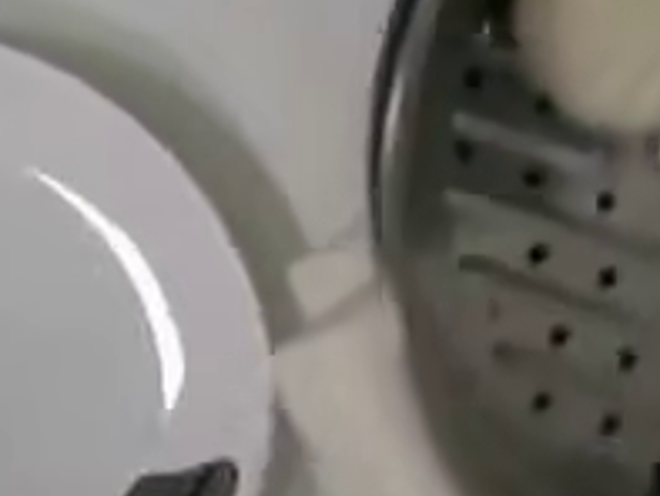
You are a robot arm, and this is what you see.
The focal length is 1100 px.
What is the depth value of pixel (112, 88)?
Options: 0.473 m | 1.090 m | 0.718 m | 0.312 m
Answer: 0.473 m
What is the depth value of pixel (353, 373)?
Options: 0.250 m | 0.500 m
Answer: 0.500 m
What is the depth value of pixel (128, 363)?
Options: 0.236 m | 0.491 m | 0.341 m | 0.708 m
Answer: 0.491 m
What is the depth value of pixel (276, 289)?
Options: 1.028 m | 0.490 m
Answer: 0.490 m
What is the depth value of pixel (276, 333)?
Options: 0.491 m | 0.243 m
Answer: 0.491 m
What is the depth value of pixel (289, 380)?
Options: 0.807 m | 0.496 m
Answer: 0.496 m
